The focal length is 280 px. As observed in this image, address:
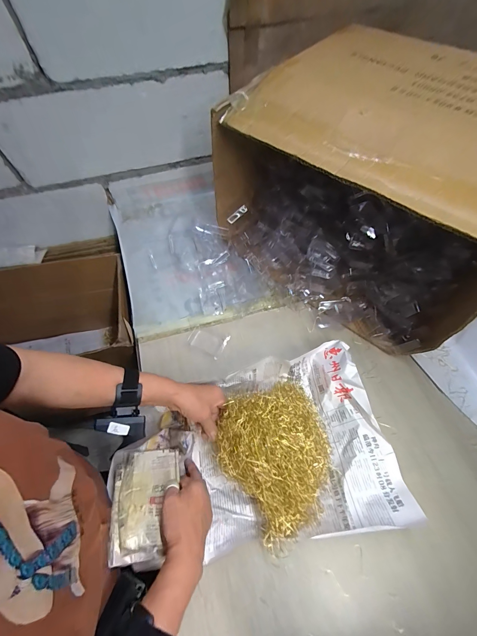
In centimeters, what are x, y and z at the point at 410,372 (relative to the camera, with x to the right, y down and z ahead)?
(38.9, 12.3, 62.8)

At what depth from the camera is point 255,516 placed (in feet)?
1.560

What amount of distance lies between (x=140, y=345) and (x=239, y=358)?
0.776 ft

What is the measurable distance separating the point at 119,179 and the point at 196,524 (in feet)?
2.831

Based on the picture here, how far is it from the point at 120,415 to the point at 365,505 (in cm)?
42.5

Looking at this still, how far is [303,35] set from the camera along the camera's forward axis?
660 mm

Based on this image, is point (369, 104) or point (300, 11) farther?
point (300, 11)

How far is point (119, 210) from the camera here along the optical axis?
87.8 centimetres

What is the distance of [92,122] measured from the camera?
682mm

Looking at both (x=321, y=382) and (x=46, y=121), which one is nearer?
(x=321, y=382)

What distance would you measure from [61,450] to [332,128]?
608 mm

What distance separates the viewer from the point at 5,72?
0.568m

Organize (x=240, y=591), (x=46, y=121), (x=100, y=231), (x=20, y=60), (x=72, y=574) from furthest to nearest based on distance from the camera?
(x=100, y=231)
(x=46, y=121)
(x=20, y=60)
(x=240, y=591)
(x=72, y=574)

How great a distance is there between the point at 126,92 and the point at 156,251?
366mm

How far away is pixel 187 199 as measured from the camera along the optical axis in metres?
0.907

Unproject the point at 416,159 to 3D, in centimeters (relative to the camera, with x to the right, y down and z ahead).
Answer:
(27.9, -24.7, 43.5)

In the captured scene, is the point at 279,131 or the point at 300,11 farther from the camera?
the point at 300,11

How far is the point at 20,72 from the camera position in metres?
0.575

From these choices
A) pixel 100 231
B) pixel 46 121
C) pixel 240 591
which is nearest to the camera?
pixel 240 591

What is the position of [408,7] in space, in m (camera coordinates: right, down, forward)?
(0.410, -0.747, 0.671)

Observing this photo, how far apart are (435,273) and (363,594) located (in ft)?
1.904

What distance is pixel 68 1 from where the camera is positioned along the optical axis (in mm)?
590

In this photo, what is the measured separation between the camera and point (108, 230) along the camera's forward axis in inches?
36.55
